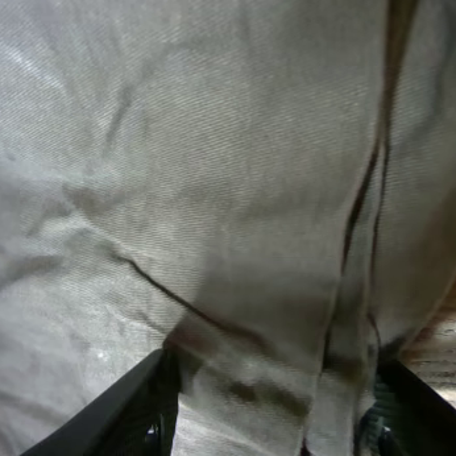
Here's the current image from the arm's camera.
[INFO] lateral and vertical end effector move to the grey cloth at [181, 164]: 0.7 inches to the left, then 1.8 inches up
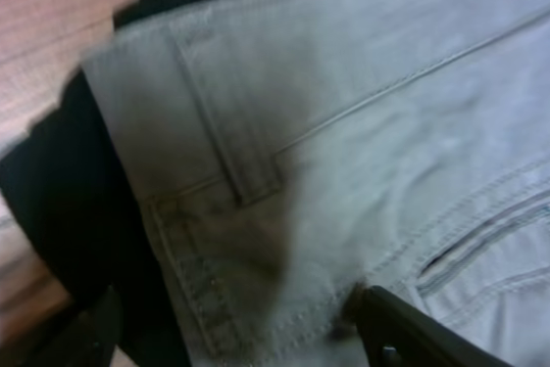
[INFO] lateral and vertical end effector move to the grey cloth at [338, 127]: 1.1 inches to the right, then 1.8 inches up
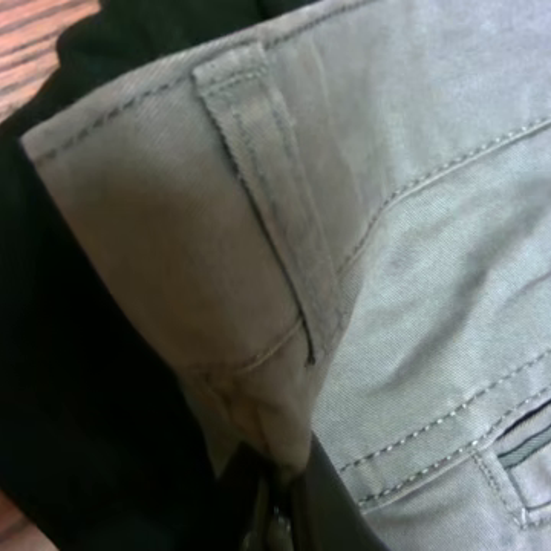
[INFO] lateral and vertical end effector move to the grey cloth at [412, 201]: 1.1 inches to the right, then 1.7 inches up
